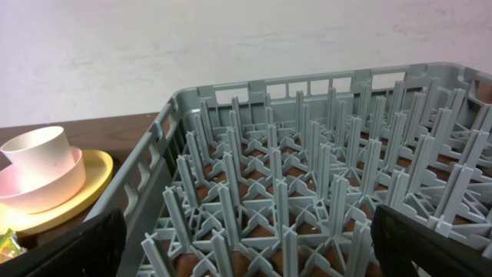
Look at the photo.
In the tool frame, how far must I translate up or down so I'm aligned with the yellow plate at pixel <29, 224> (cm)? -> Move 17.0 centimetres down.
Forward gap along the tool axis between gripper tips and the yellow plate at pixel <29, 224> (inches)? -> 7.0 inches forward.
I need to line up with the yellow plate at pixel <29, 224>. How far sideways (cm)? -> Just about 28.6 centimetres to the left.
